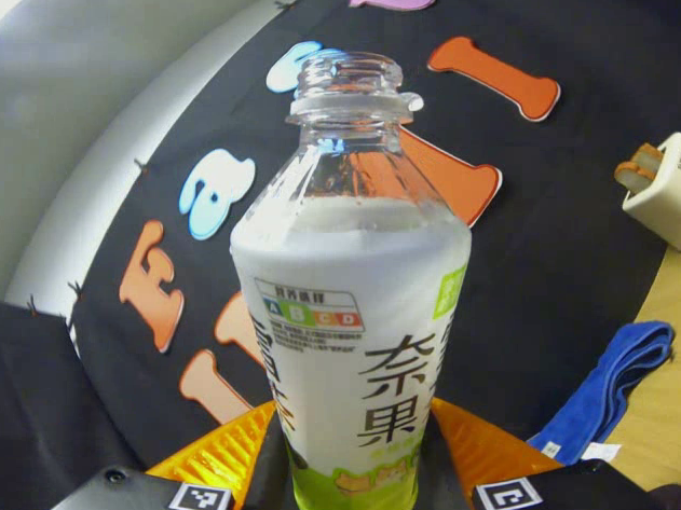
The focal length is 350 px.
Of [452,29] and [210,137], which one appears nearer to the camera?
[452,29]

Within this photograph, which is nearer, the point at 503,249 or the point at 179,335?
the point at 503,249

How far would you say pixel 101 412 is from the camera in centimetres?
66.7

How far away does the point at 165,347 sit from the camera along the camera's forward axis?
688 mm

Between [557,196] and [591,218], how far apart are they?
7.1cm

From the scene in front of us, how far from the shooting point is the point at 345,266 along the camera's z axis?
0.07 meters

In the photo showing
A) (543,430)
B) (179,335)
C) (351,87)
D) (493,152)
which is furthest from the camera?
(179,335)

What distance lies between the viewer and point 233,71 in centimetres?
93.8

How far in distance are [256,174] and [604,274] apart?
71.0 cm

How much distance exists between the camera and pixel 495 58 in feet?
1.84

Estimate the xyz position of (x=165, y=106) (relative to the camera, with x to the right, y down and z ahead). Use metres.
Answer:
(-0.737, -0.700, 1.186)

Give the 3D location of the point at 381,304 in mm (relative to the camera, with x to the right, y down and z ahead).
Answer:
(9, 12, 71)

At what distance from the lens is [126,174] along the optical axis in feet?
3.71

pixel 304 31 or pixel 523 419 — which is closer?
pixel 523 419

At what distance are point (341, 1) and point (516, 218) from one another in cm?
92.2

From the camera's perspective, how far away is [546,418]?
0.41 m

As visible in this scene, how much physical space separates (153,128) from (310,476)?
144.7 centimetres

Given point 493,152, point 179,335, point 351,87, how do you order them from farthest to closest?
point 179,335, point 493,152, point 351,87

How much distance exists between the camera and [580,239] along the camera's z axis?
1.451 feet

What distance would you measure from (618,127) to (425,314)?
65.4 centimetres

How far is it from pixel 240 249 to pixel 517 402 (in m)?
0.52

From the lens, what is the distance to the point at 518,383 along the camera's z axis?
1.433 feet

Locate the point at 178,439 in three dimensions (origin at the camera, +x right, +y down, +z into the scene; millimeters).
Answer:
(-342, 443, 573)
